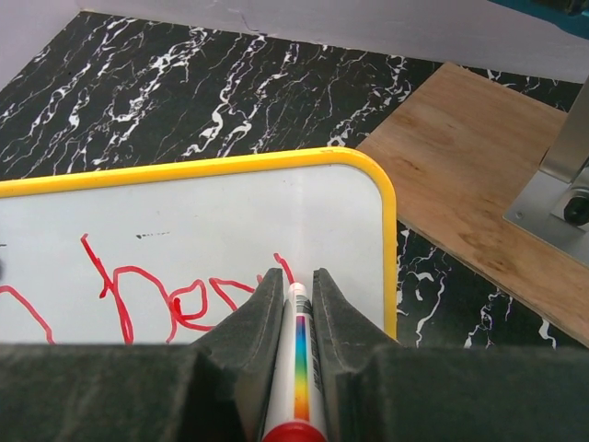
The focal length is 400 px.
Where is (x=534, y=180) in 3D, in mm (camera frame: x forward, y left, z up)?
(397, -243, 42)

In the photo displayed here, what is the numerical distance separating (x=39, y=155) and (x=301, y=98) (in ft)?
1.217

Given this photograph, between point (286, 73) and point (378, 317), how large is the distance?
46.4 cm

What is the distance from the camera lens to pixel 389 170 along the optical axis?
1.425 feet

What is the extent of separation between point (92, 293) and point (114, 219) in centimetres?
4.2

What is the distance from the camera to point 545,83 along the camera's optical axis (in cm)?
47.5

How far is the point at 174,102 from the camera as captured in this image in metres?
0.567

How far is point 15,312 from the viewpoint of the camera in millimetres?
192

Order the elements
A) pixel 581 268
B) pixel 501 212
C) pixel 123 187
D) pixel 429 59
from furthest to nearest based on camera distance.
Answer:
pixel 429 59 → pixel 501 212 → pixel 581 268 → pixel 123 187

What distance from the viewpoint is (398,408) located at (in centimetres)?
3.3

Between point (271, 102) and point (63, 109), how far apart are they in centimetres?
32.2

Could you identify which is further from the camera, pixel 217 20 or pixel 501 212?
pixel 217 20

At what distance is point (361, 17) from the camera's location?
0.528 m

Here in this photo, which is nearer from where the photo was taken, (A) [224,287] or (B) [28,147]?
(A) [224,287]

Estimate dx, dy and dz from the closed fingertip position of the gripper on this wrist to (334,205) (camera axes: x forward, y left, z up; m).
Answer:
(0.016, -0.015, 0.027)

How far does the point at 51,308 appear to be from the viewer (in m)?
0.191

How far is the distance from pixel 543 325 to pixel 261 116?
1.288 feet

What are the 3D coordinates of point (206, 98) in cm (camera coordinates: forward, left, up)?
(56.1, 12.2, 17.2)

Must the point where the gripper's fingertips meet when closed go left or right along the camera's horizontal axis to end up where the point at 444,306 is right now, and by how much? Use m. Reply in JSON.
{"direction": "right", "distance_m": 0.136}

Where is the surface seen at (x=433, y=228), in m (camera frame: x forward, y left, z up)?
(0.394, -0.138, -0.008)

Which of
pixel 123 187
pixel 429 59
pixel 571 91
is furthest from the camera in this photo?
pixel 429 59

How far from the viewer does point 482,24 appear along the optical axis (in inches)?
18.47

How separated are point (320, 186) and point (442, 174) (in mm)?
300

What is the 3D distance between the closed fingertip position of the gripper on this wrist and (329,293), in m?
0.034

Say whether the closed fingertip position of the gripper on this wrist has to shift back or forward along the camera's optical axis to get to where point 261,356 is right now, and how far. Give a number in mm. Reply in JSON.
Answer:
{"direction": "back", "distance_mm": 75}

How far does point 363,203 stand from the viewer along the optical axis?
0.536 ft

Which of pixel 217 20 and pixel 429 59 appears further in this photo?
pixel 217 20
